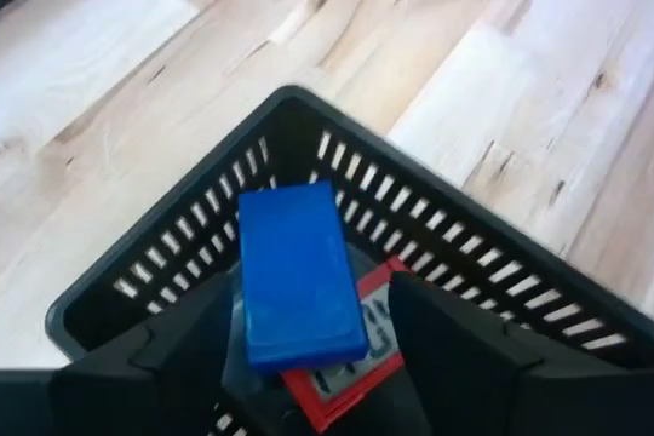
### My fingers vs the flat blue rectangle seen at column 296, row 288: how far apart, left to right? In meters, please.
0.005 left

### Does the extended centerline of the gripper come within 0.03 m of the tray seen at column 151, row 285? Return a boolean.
False

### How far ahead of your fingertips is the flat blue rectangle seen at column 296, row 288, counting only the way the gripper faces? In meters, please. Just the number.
0.012

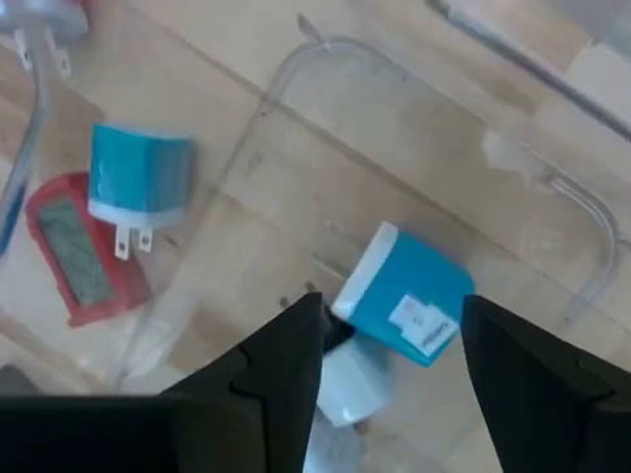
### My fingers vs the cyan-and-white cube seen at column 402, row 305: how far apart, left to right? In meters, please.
0.005 right

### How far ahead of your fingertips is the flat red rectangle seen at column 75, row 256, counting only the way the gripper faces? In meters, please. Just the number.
0.071

